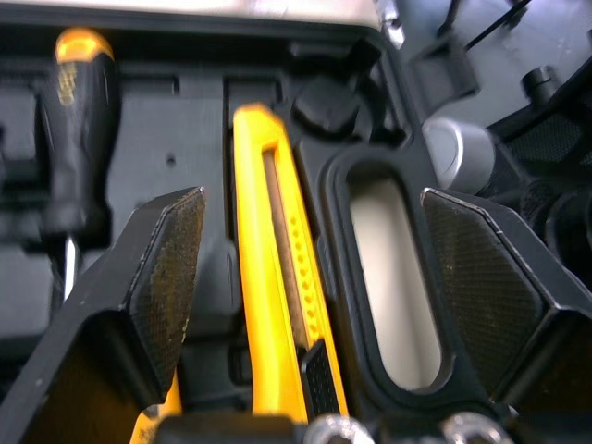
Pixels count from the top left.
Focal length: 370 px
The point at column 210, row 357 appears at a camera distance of 4.9 in.
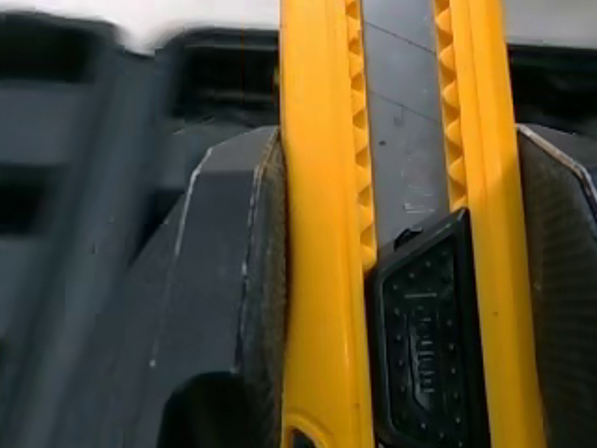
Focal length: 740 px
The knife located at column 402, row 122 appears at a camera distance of 3.4 in.
